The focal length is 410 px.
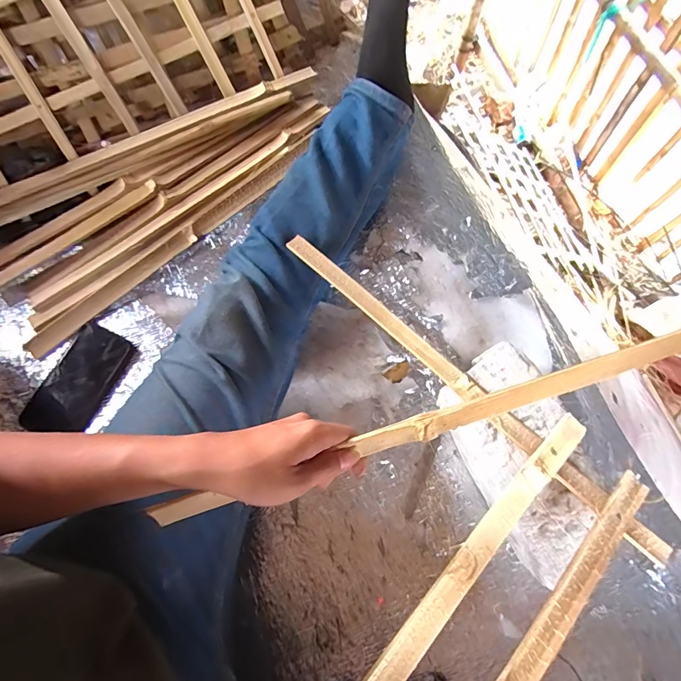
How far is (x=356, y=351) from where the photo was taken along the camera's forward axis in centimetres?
56.2

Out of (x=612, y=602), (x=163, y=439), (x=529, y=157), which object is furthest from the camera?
(x=529, y=157)

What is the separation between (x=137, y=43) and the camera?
0.608 metres

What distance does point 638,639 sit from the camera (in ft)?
1.510

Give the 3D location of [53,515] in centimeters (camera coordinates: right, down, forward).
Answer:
(-23.0, 14.0, 33.0)

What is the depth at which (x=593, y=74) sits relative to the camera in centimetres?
122.4

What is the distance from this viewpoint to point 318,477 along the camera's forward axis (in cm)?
33.7

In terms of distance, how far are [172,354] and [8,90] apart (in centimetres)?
51.0

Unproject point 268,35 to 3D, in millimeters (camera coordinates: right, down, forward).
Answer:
(-114, -482, 656)

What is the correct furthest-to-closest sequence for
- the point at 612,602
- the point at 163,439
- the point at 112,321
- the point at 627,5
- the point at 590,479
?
the point at 627,5 > the point at 112,321 > the point at 612,602 > the point at 590,479 > the point at 163,439

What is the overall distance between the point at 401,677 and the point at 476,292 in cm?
44.4

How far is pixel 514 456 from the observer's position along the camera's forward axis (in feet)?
1.434

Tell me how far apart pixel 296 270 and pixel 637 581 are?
0.553 metres

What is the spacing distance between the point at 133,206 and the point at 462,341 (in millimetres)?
521

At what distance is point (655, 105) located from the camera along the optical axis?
3.439ft

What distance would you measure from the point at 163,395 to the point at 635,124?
1.384 m

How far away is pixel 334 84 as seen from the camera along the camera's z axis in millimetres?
713

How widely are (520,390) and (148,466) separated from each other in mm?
313

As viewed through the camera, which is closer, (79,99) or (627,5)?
(79,99)

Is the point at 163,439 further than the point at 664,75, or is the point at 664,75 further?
the point at 664,75

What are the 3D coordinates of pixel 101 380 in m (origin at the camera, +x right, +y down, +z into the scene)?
(-0.327, 0.055, 0.566)

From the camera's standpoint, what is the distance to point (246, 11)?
24.53 inches
